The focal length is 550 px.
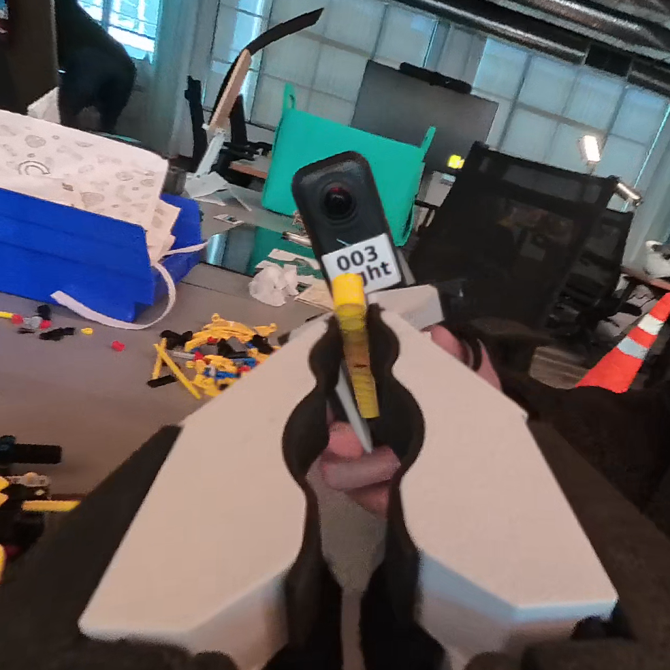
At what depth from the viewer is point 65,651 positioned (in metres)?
0.061

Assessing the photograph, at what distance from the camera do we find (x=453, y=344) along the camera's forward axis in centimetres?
27.4

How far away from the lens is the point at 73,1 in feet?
11.858

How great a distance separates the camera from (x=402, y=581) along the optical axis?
7.4 centimetres

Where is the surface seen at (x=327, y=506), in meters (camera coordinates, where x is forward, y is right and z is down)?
(0.358, -0.004, 0.117)

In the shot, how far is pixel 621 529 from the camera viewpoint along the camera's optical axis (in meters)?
0.072

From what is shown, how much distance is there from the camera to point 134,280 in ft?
1.791

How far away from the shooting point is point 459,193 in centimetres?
151.8

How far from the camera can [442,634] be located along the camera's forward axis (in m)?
0.068

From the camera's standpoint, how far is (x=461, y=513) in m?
0.076
